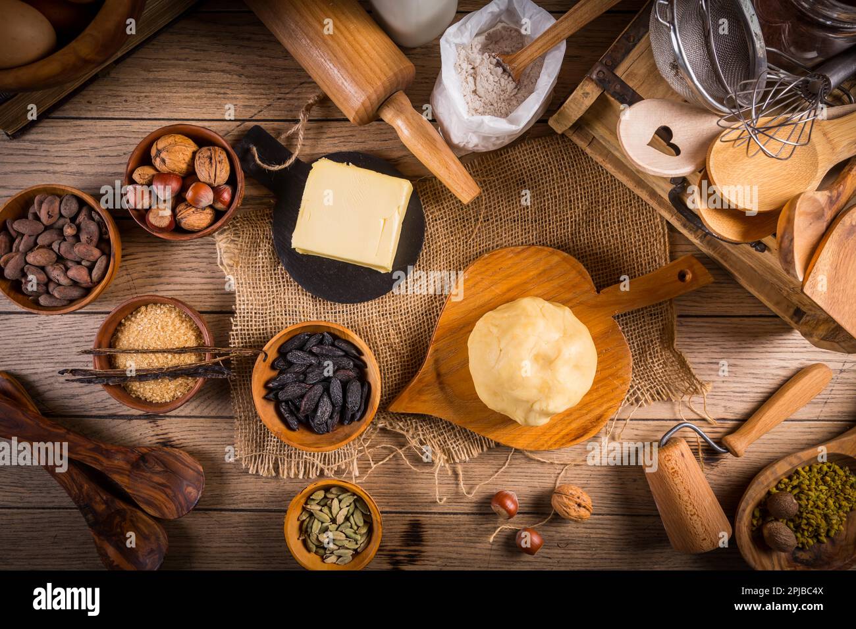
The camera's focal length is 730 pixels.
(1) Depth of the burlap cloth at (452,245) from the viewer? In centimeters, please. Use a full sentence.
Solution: The burlap cloth at (452,245) is at a depth of 65.0 cm.
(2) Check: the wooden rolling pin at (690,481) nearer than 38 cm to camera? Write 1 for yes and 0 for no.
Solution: 0
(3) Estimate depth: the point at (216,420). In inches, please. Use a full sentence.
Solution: The point at (216,420) is at a depth of 25.9 in.
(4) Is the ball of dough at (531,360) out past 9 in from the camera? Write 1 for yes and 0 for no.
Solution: 1
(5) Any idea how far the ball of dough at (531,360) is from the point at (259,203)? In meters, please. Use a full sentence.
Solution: In the real scene, the ball of dough at (531,360) and the point at (259,203) are separated by 0.277 m, point to point.
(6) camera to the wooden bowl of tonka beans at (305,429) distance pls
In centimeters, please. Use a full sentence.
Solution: The wooden bowl of tonka beans at (305,429) is at a depth of 62.4 cm.
